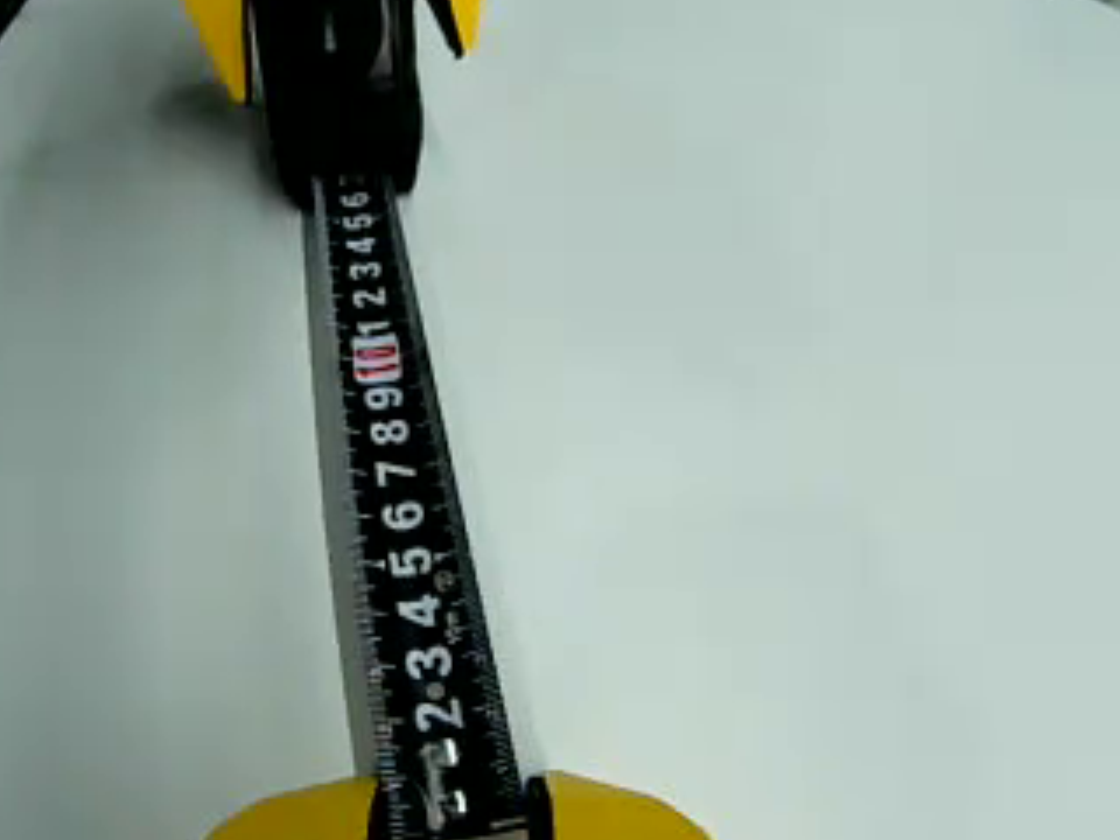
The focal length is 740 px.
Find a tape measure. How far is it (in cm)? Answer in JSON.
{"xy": [446, 768], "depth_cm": 11.6}
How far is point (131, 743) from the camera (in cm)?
12.9
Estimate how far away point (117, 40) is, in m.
0.292
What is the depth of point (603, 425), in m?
0.173
